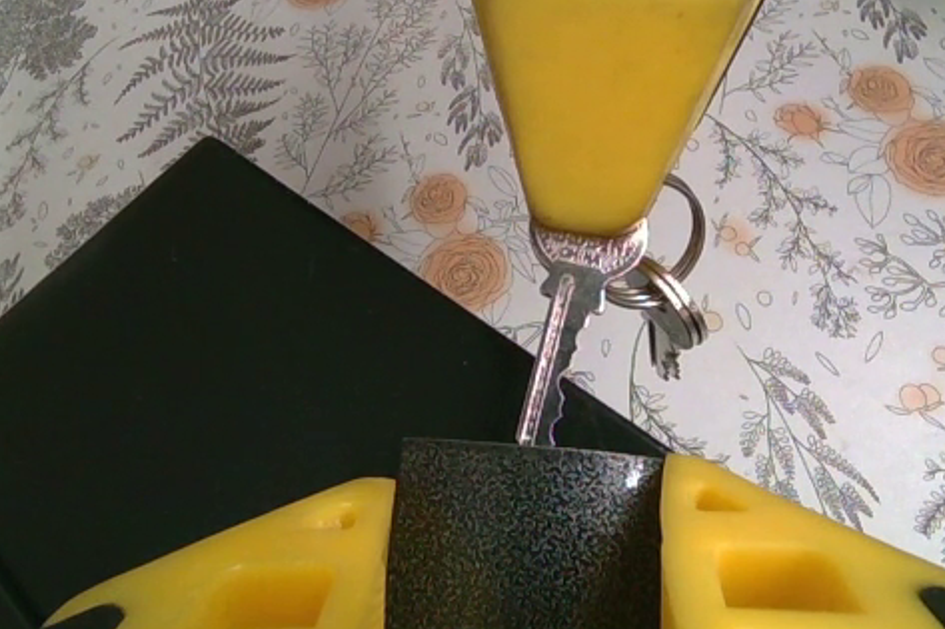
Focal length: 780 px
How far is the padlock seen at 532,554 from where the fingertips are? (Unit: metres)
0.011 m
